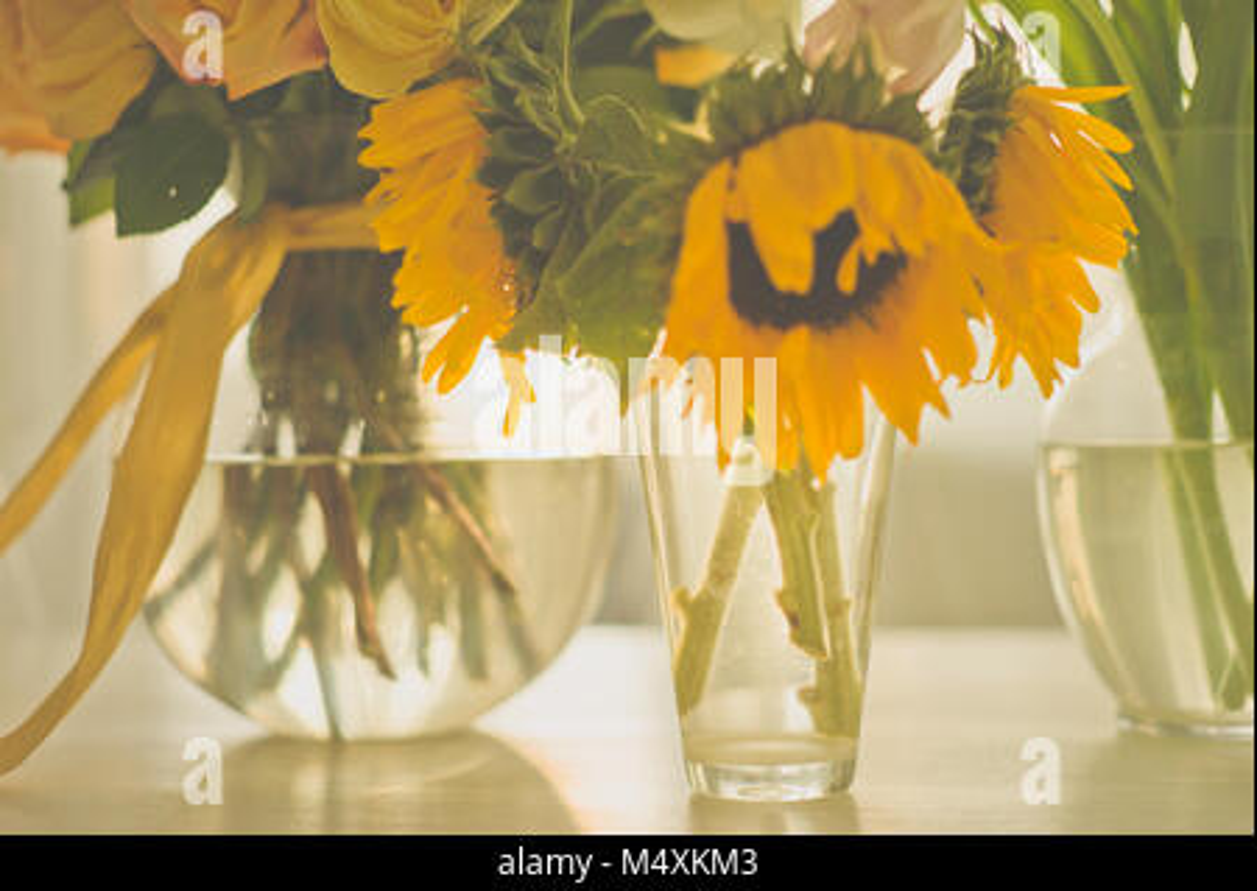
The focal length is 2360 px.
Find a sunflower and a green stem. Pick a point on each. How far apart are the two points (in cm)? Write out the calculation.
Sunflower: at (831, 283), depth ≈ 74.2 cm
Green stem: at (710, 596), depth ≈ 80.5 cm
Offset in the image plane ≈ 10.8 cm
Depth offset = 80.5 - 74.2 = 6.3 cm
Total distance = sqrt(offset in the image plane^2 + depth offset^2) = sqrt(10.8^2 + 6.3^2) = 12.5 cm
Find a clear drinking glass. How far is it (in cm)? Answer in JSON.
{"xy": [766, 610], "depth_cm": 80.2}
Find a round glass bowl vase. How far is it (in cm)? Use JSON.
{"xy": [370, 529], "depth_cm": 91.6}
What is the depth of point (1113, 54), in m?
0.931
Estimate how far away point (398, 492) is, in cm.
91.9
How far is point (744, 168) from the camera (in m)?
0.727
